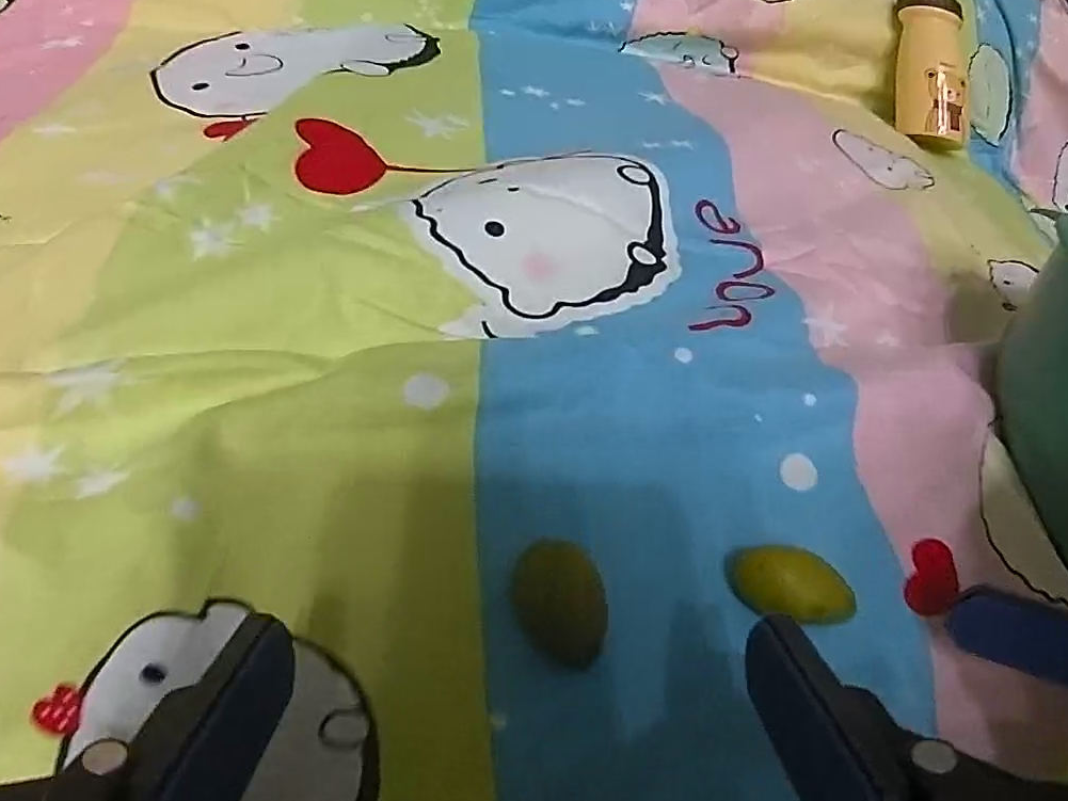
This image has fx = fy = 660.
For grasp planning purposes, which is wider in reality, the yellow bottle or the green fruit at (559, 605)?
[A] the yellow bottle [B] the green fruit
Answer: [A] the yellow bottle
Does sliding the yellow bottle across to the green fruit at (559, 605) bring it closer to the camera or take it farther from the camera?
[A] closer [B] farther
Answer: [A] closer
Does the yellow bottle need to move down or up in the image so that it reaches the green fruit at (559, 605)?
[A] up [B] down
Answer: [B] down
